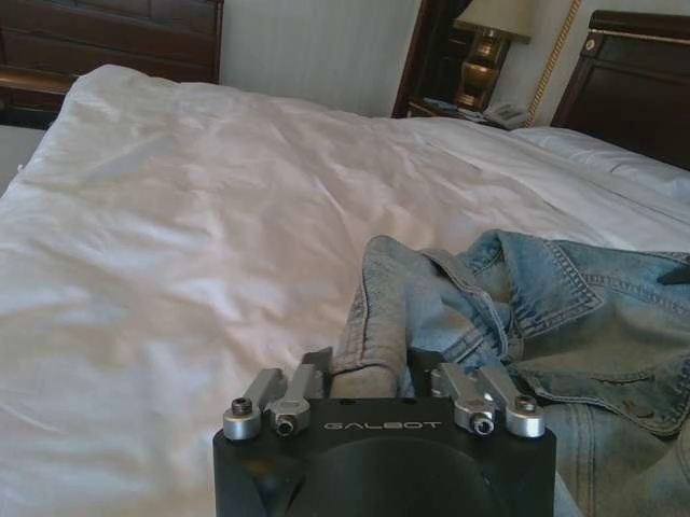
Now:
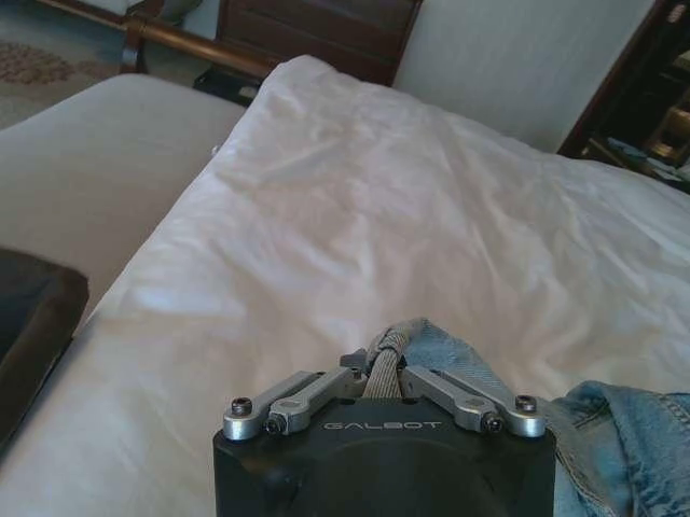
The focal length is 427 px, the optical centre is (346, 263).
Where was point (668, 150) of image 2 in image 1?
[472, 99]
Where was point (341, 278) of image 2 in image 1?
[191, 246]
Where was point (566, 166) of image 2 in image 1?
[393, 124]
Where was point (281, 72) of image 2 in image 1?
[84, 83]
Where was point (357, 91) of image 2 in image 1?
[174, 89]
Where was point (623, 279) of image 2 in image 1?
[456, 197]
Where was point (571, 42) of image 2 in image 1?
[372, 22]
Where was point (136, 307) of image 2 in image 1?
out of view
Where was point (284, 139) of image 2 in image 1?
[100, 140]
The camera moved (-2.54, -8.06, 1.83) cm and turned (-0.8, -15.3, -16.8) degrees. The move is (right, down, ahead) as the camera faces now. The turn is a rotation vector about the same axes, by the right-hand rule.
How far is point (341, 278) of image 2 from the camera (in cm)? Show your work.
Match in image 1: (191, 246)
Lens distortion: small
Without the rotation = (191, 246) rotated by (0.8, 15.3, 16.8) degrees = (321, 216)
Parallax in y = 216 - 278 = -62 px
Pixels from centre = 216 - 263 = -47 px
Depth = (focal length * move down - pixels from centre * move ahead) / parallax = (427 * (-8.06) - (-47) * 1.83) / (-62) = (-3441.62 - (-86.01)) / (-62) = -3355.61 / (-62) = 54.1 cm
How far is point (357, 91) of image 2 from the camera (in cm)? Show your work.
Match in image 1: (174, 89)
Lens distortion: small
Without the rotation = (174, 89) rotated by (0.8, 15.3, 16.8) degrees = (349, 67)
Parallax in y = 67 - 91 = -24 px
Pixels from centre = 67 - 263 = -196 px
Depth = (focal length * move down - pixels from centre * move ahead) / parallax = (427 * (-8.06) - (-196) * 1.83) / (-24) = (-3441.62 - (-358.68)) / (-24) = -3082.94 / (-24) = 128.5 cm
